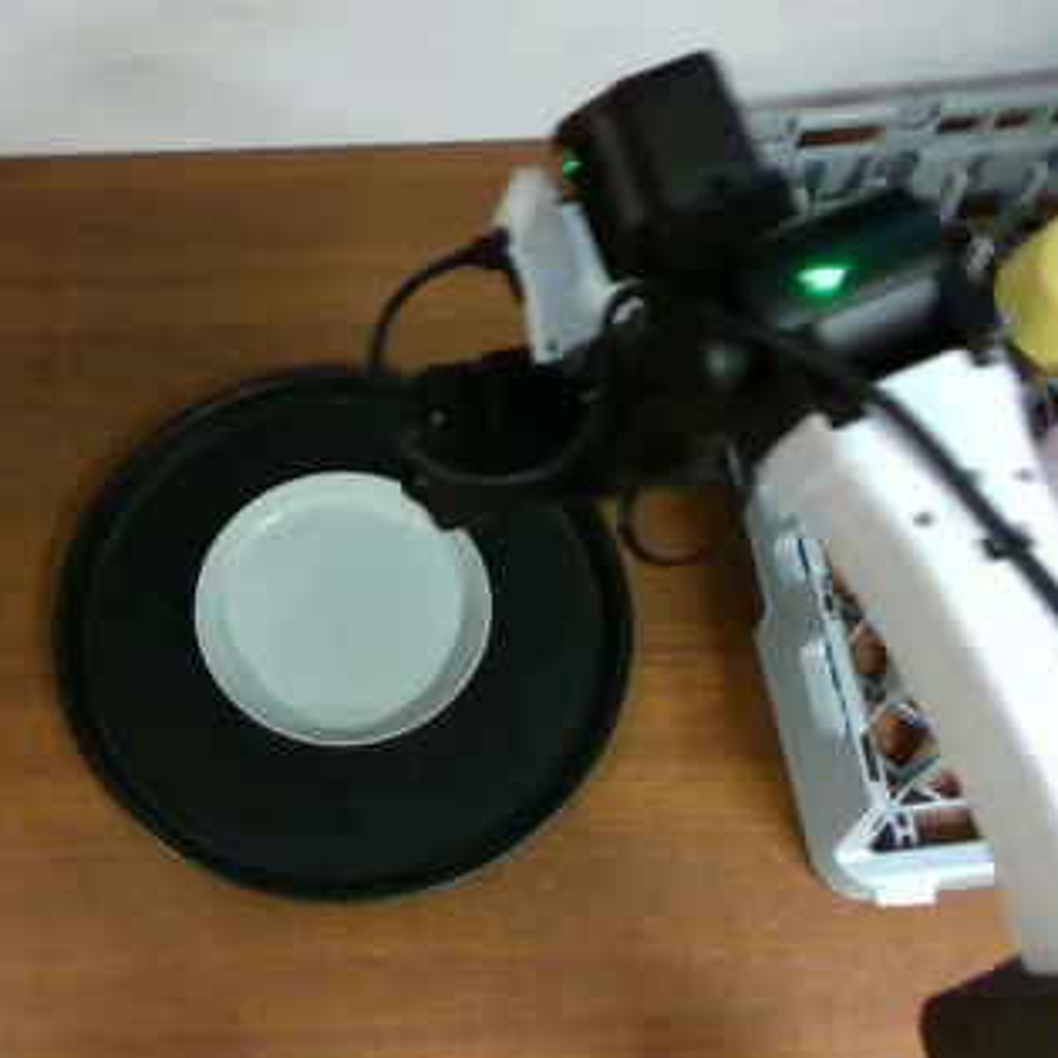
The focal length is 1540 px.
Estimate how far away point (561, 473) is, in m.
0.628
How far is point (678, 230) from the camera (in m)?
0.520
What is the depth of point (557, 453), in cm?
62.9
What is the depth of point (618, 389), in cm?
58.0
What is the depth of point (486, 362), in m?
0.623
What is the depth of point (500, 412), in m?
0.622
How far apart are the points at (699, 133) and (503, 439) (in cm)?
14.6
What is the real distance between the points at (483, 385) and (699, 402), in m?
0.152
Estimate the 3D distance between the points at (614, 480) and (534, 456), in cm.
3.8
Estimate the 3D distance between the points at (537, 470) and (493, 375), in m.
0.042
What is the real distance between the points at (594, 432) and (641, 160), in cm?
11.7
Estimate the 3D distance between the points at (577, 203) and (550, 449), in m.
0.106
